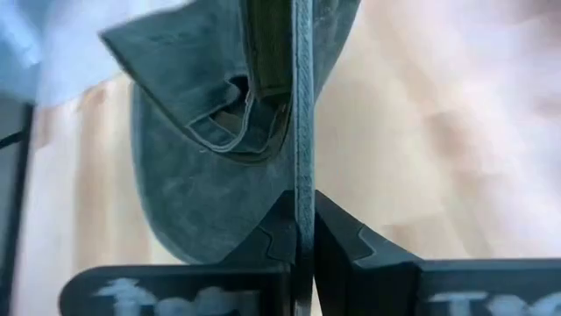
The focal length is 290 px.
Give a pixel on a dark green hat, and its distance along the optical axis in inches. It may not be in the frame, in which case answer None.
column 303, row 197, 3 in
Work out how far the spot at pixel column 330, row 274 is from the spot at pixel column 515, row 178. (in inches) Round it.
7
